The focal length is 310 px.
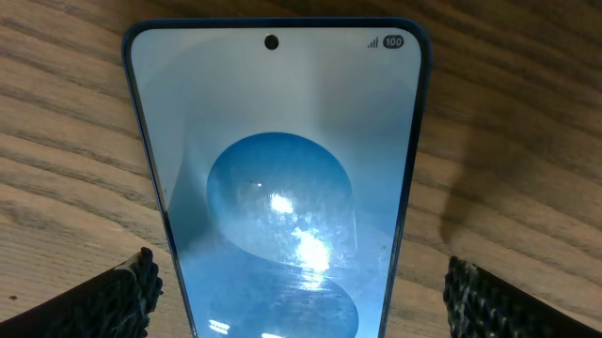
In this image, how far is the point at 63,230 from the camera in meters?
0.11

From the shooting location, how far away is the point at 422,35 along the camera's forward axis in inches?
2.96

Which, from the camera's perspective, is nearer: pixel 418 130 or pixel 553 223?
pixel 418 130

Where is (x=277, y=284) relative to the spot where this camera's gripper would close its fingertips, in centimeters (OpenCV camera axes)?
(-0.8, 0.6, 0.9)

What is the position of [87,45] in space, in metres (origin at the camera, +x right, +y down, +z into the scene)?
(-0.058, -0.033, 0.082)

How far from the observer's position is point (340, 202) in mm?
90

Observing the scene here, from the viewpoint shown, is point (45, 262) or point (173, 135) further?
point (45, 262)

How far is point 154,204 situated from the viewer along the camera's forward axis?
4.06 inches

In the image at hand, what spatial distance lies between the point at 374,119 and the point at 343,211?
1.14 inches

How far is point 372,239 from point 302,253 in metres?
0.02

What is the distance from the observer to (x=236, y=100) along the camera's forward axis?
0.08 meters

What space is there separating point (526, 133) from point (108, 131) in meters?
0.12

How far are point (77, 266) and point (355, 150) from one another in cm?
11.4

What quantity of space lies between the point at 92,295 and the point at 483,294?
0.10 metres

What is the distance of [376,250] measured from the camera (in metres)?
0.10

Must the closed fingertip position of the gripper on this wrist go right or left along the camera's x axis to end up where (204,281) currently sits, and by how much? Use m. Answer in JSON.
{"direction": "left", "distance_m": 0.033}

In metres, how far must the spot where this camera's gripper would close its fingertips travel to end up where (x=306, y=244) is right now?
0.01

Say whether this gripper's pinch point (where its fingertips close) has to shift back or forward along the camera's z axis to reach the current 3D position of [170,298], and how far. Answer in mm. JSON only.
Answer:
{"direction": "forward", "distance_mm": 27}

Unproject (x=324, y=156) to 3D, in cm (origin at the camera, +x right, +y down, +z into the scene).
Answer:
(0.6, -0.4, 8.3)

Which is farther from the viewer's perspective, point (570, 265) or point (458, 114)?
point (570, 265)

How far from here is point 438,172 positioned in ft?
0.31

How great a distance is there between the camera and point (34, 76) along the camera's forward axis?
85 mm

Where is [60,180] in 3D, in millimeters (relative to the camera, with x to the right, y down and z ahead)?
(-80, 4, 100)

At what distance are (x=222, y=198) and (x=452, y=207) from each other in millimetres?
74

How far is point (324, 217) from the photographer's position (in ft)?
0.30
